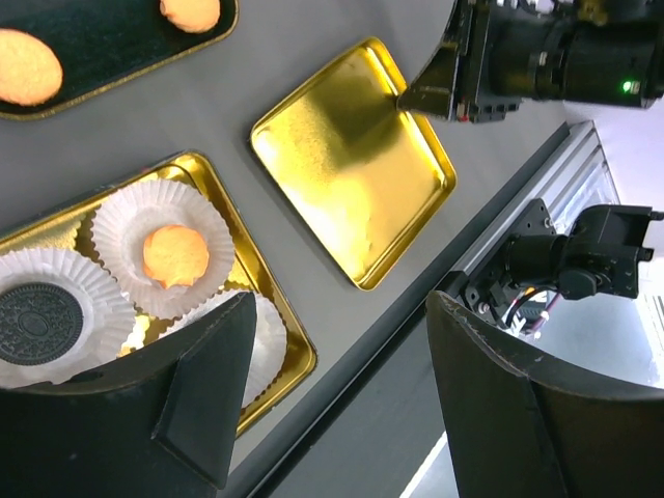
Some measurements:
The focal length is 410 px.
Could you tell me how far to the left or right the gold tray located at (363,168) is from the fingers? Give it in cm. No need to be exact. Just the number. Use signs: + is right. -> 2
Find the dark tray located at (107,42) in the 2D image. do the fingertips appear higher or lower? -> lower
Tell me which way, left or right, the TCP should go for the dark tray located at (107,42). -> left
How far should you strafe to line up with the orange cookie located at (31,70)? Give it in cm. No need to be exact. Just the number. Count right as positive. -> -18
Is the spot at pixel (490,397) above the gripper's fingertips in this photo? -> no
